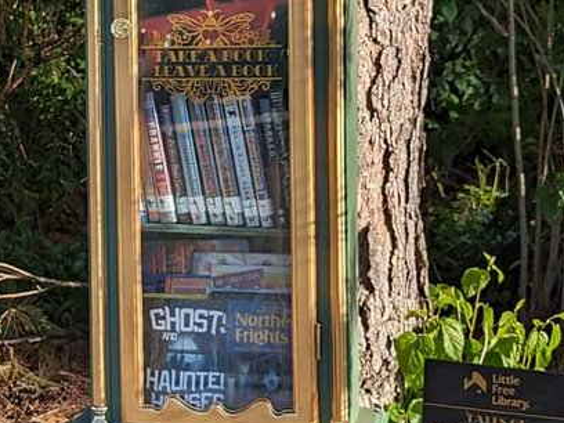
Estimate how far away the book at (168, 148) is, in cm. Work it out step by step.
Edges: (166, 94), (178, 222)
Real size ≈ 29.6 cm
Size in pixels = √((178 - 166)² + (222 - 94)²) = 129 px
Focal length ≈ 1230 px
Depth = focal length · real size / size in pixels = 1230 · 29.6 / 129 = 282.2 cm
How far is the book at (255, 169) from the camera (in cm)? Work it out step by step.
Edges: (245, 96), (268, 227)
Real size ≈ 30.3 cm
Size in pixels = √((268 - 245)² + (227 - 96)²) = 133 px
Depth = focal length · real size / size in pixels = 1230 · 30.3 / 133 = 280.2 cm
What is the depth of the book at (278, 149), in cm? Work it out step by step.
Edges: (276, 90), (278, 226)
Real size ≈ 30.5 cm
Size in pixels = √((278 - 276)² + (226 - 90)²) = 136 px
Depth = focal length · real size / size in pixels = 1230 · 30.5 / 136 = 275.8 cm
